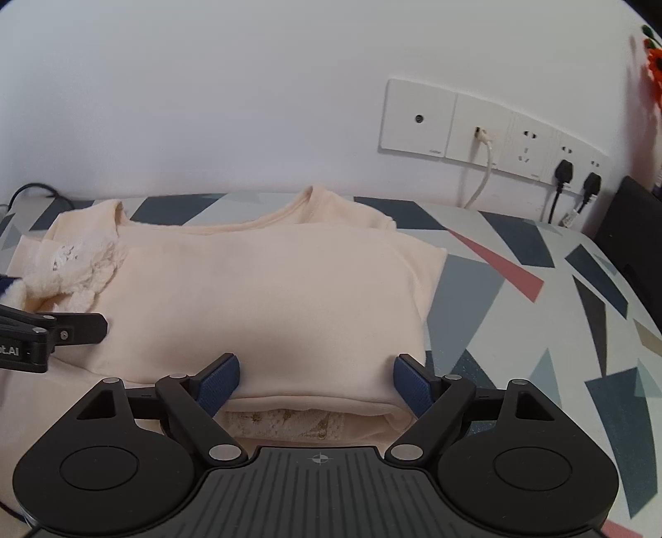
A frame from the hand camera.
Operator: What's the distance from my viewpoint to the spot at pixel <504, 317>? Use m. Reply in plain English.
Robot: The range from the camera to the spot at pixel <504, 317> is 0.229 meters.
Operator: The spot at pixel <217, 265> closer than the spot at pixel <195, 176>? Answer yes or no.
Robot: yes
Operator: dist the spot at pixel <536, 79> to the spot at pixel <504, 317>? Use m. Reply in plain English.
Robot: The straight-line distance between the spot at pixel <536, 79> and the spot at pixel <504, 317> is 0.322 meters.
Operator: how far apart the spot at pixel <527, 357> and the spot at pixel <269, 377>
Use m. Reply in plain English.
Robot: The spot at pixel <269, 377> lies at a distance from the spot at pixel <527, 357> of about 0.197 meters.
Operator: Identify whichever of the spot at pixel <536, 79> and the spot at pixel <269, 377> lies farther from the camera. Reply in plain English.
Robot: For the spot at pixel <536, 79> versus the spot at pixel <269, 377>, the deeper object is the spot at pixel <536, 79>.
